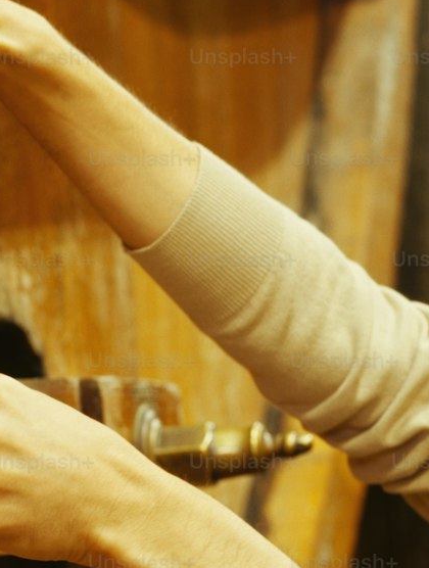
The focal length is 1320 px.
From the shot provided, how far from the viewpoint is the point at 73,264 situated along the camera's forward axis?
1.22m

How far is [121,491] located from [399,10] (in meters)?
1.24

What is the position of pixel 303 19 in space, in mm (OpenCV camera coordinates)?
(124, -368, 1898)

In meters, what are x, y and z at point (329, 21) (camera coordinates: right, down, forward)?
(0.16, -0.37, 1.93)

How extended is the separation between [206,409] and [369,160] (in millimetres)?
454

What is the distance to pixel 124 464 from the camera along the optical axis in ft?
2.68

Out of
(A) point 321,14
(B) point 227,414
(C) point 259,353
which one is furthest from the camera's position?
(A) point 321,14

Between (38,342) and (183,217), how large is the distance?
178mm

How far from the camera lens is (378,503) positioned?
2.10 meters

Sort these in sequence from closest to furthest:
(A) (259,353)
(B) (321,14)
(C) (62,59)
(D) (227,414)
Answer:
(C) (62,59)
(A) (259,353)
(D) (227,414)
(B) (321,14)

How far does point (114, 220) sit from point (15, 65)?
0.65 feet

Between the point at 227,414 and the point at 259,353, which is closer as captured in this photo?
the point at 259,353

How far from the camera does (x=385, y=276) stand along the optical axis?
71.0 inches

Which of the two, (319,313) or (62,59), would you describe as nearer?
(62,59)

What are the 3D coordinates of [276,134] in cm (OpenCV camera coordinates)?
(8, -20, 184)

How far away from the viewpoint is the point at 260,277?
1241mm

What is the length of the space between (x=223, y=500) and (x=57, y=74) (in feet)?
2.22

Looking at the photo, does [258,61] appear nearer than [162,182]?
No

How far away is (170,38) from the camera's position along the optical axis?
5.00 ft

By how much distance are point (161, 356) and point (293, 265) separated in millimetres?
235

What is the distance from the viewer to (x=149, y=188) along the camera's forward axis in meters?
1.18

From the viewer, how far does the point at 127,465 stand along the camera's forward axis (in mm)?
819

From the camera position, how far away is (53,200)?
3.91 ft
